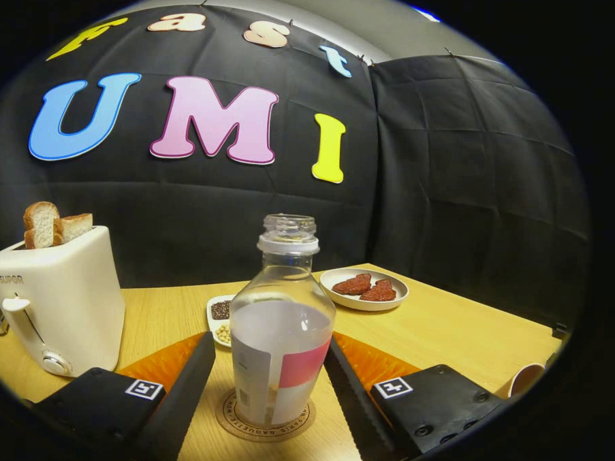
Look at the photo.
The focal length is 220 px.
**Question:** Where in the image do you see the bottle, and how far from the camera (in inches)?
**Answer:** (x=280, y=331), 3.6 in

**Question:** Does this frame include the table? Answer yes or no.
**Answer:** yes

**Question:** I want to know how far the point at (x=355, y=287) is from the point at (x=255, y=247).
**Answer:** 12.5 in

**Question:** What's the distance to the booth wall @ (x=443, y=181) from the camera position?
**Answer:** 33.3 in

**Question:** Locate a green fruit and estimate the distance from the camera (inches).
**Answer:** I don't see a green fruit.

